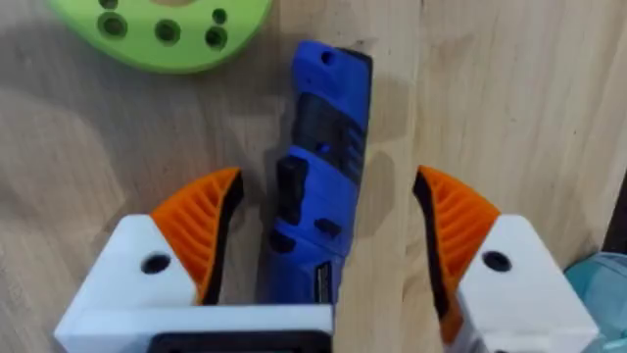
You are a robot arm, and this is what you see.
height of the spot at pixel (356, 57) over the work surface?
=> about 1.4 inches
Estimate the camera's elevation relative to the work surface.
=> about 7.1 inches
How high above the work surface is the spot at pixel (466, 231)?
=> about 4.1 inches
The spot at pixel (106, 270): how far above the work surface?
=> about 2.8 inches
